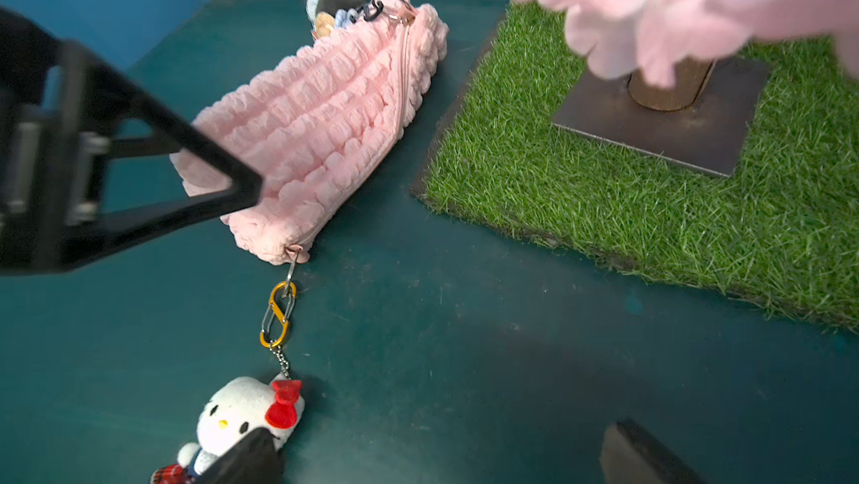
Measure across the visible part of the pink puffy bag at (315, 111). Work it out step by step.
True span ≈ 13.1 cm
Edge pixels: (263, 71), (380, 161)
Span in pixels = √((380 − 263)² + (161 − 71)²) = 148 px
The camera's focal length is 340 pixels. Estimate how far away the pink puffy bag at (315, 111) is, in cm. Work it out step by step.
Distance = focal length × true span / span in pixels = 340 × 13.1 / 148 = 30.1 cm
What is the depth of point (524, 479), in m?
0.20
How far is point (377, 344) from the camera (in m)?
0.26
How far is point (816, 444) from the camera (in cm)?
18.3
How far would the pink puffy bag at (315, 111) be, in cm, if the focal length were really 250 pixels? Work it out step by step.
Distance = focal length × true span / span in pixels = 250 × 13.1 / 148 = 22.1 cm
